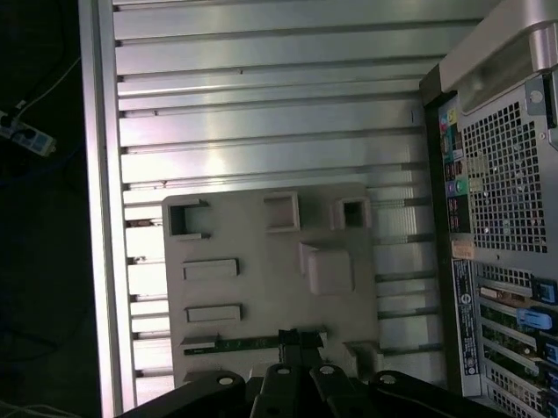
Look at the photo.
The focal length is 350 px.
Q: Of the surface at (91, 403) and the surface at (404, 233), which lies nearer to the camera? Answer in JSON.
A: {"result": "surface at (404, 233)"}
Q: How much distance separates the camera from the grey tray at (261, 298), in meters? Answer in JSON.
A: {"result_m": 0.361}
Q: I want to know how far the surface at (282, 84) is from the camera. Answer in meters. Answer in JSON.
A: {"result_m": 0.383}
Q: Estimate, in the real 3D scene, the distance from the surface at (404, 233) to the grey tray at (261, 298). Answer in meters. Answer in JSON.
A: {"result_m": 0.169}
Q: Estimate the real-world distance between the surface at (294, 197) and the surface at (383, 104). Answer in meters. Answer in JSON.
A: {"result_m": 0.153}
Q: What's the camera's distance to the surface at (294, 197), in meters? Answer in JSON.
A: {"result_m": 0.330}
